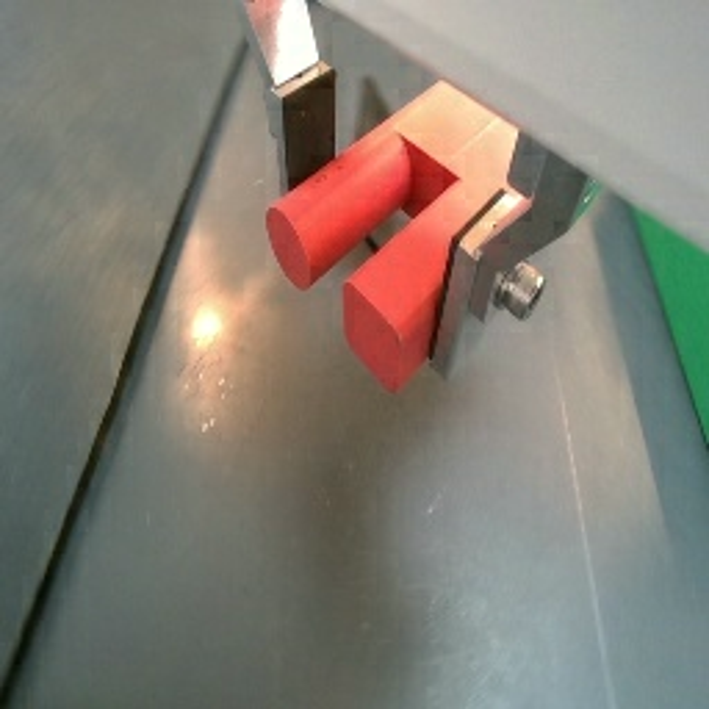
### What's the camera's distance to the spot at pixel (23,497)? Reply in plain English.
Along the camera's viewing axis, the spot at pixel (23,497) is 0.19 meters out.

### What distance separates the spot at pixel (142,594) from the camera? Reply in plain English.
The scene depth at the spot at pixel (142,594) is 0.20 meters.

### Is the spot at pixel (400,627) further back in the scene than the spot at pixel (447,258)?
Yes.

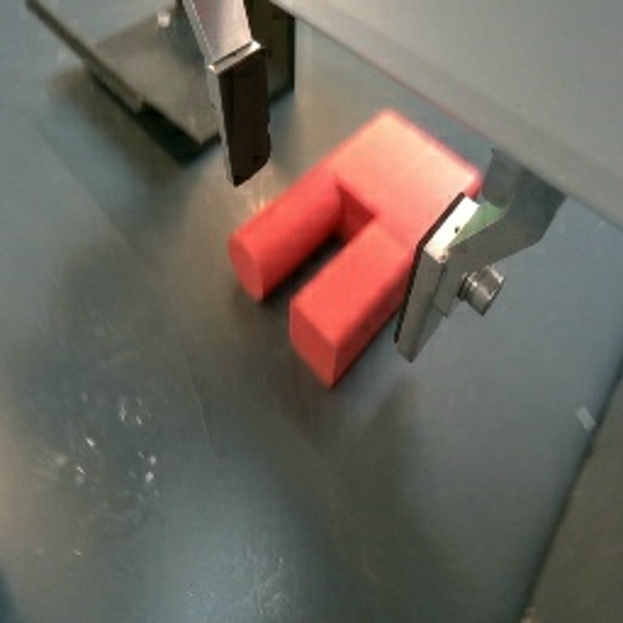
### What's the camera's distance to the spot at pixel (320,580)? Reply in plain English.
Along the camera's viewing axis, the spot at pixel (320,580) is 0.12 meters out.

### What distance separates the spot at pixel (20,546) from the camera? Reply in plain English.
The scene depth at the spot at pixel (20,546) is 0.12 meters.

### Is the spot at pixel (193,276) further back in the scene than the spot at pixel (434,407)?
Yes.

